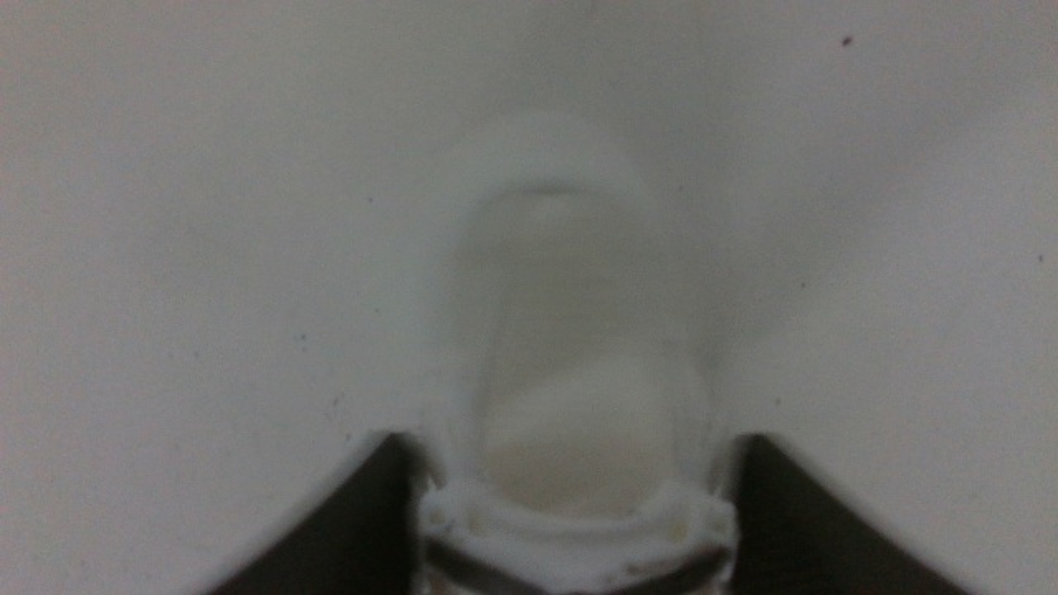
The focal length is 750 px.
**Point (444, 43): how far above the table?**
It's 0 in up.

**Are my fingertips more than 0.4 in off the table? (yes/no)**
Yes

